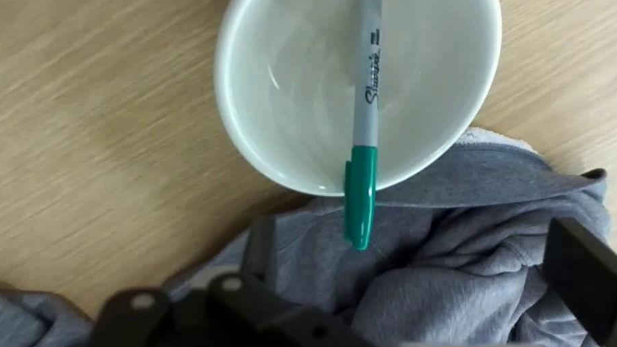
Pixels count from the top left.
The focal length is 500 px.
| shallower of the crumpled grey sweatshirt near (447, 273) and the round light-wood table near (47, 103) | the round light-wood table |
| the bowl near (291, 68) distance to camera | 26.7 cm |
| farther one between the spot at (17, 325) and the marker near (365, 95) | the spot at (17, 325) |
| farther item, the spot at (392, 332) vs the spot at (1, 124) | the spot at (392, 332) |
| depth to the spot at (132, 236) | 30.8 cm |
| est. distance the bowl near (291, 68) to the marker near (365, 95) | 5.1 cm |
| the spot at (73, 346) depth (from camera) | 31.1 cm |
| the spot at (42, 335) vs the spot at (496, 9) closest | the spot at (496, 9) |
